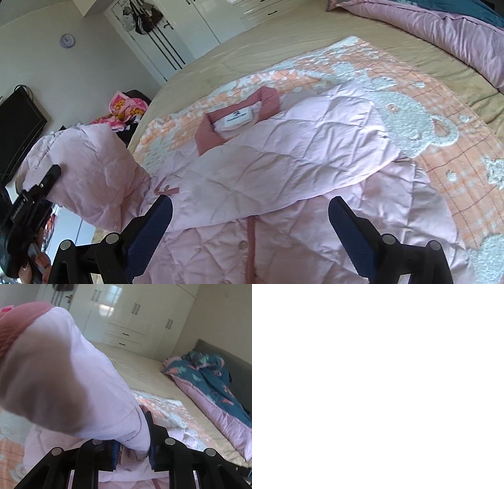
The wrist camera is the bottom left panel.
I'd like to know which is nearer the camera: pixel (x=224, y=415) or the sleeve @ (x=64, y=384). Answer: the sleeve @ (x=64, y=384)
Pixel (x=138, y=425) is how far from the sleeve @ (x=64, y=384)? Answer: 0.05 metres
quick check: pixel (x=138, y=425) or pixel (x=186, y=329) closer to cam? Answer: pixel (x=138, y=425)
How far does the camera sit from pixel (x=156, y=288)? Answer: 2.09 metres
How far away from the viewer does pixel (x=189, y=339) sit? Answer: 2.50 metres
Is pixel (x=85, y=434) in front of pixel (x=180, y=286), as seen from the camera? Answer: yes
